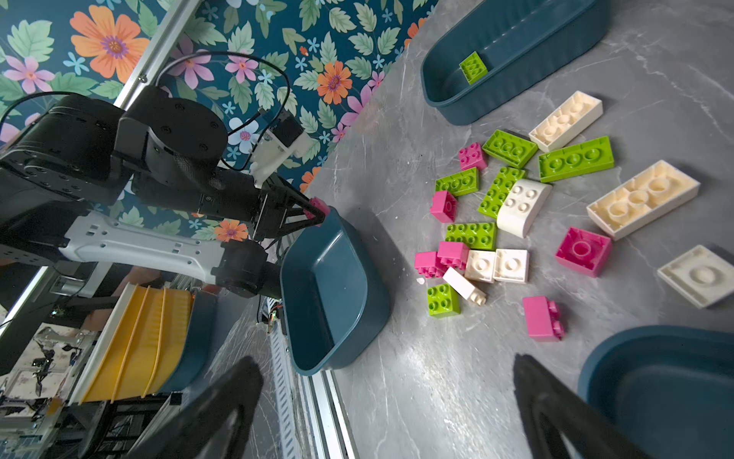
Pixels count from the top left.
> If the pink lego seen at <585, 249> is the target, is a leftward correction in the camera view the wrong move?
Yes.
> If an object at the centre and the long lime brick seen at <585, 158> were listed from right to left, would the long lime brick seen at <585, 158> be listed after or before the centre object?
Before.
